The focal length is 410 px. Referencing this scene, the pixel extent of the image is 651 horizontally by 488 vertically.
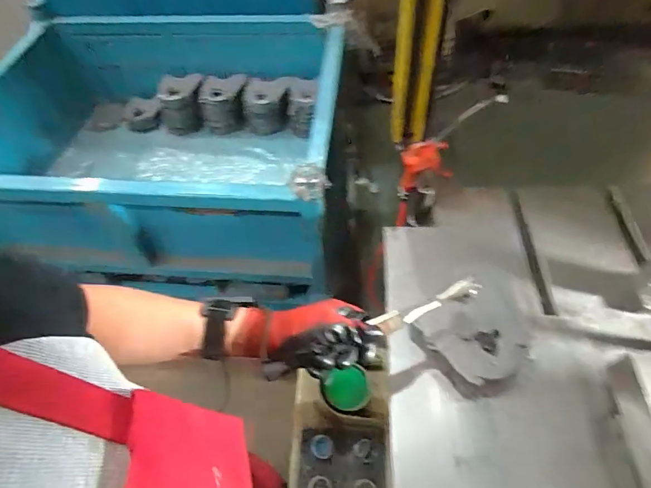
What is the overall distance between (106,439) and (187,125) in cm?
119.6

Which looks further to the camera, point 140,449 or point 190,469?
point 190,469

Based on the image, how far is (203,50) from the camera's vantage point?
4.076ft

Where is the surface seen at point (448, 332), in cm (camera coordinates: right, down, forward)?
(15.9, 11.5, 52.7)

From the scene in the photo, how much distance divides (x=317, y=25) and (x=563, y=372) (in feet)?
3.351

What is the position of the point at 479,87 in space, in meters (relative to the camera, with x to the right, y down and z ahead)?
(0.804, -0.819, 2.126)

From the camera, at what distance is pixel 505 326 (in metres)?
0.517

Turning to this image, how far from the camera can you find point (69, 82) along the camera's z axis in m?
1.147

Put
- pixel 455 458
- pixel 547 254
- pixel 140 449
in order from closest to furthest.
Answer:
pixel 140 449 → pixel 455 458 → pixel 547 254

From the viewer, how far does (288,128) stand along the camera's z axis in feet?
4.095

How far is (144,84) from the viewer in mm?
1220

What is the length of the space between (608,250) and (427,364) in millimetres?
352

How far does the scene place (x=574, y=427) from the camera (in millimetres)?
481

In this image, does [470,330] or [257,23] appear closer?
[470,330]

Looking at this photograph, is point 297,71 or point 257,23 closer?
point 257,23

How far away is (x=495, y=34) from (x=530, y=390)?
6.294 feet

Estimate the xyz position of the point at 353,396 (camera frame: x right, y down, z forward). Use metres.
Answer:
(0.039, 0.214, 0.570)

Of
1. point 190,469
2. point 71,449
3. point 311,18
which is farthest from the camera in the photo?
point 311,18

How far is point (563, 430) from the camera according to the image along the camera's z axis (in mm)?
480

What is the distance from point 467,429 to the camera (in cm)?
50.3

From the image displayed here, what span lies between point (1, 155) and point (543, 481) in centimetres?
137.4

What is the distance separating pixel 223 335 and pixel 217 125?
98.2cm

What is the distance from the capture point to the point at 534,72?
81.08 inches
